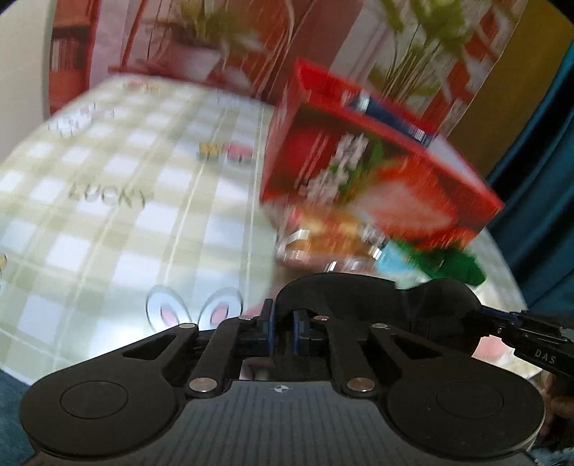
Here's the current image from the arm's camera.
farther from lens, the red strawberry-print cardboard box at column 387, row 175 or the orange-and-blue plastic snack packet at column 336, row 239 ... the red strawberry-print cardboard box
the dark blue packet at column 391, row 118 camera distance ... 280 mm
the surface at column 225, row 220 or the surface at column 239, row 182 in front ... the surface at column 225, row 220
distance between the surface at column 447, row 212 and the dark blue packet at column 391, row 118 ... 131 mm
